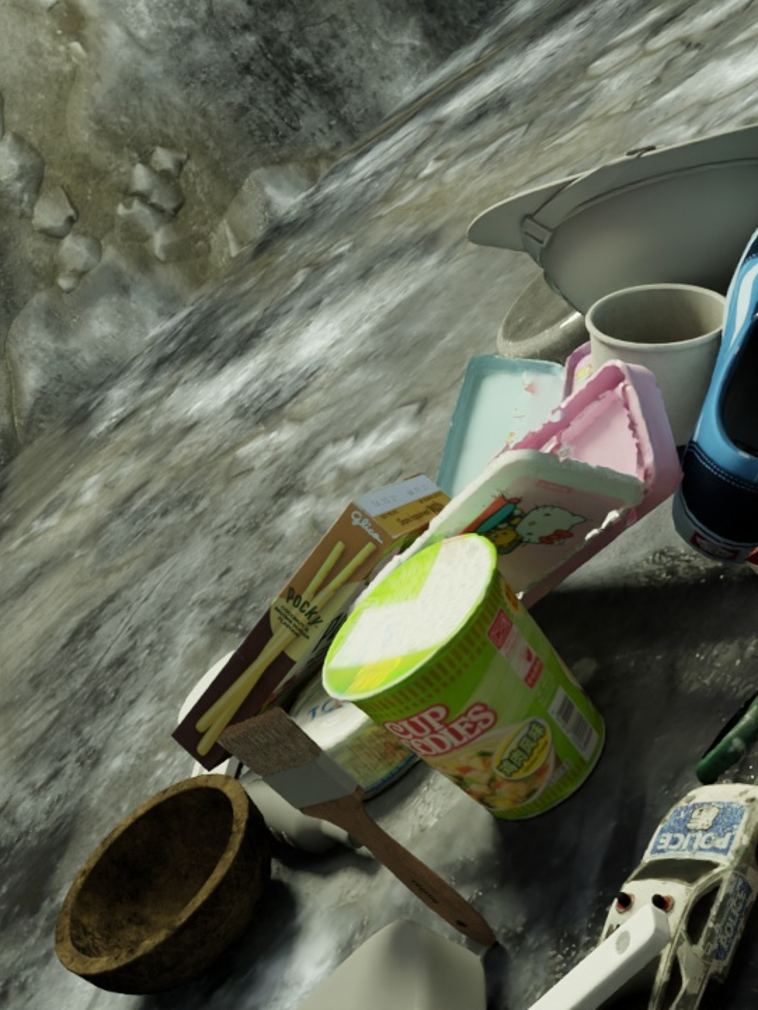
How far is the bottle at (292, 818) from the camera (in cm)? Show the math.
Edges: (241, 781), (355, 848)
Real size ≈ 7.0 cm
Size in pixels = √((355 - 241)² + (848 - 781)²) = 132 px
Focal length ≈ 1290 px
Distance = focal length · real size / size in pixels = 1290 · 7.0 / 132 = 68.4 cm
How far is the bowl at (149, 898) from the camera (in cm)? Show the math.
Edges: (244, 789), (65, 969)
Real size ≈ 13.2 cm
Size in pixels = √((244 - 65)² + (969 - 789)²) = 254 px
Distance = focal length · real size / size in pixels = 1290 · 13.2 / 254 = 67.0 cm
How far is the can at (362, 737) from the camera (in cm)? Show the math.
Edges: (303, 688), (397, 781)
Real size ≈ 7.3 cm
Size in pixels = √((397 - 303)² + (781 - 688)²) = 132 px
Distance = focal length · real size / size in pixels = 1290 · 7.3 / 132 = 71.3 cm
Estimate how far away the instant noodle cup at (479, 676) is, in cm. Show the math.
Edges: (369, 588), (600, 757)
Real size ≈ 13.1 cm
Size in pixels = √((600 - 369)² + (757 - 588)²) = 286 px
Distance = focal length · real size / size in pixels = 1290 · 13.1 / 286 = 59.1 cm
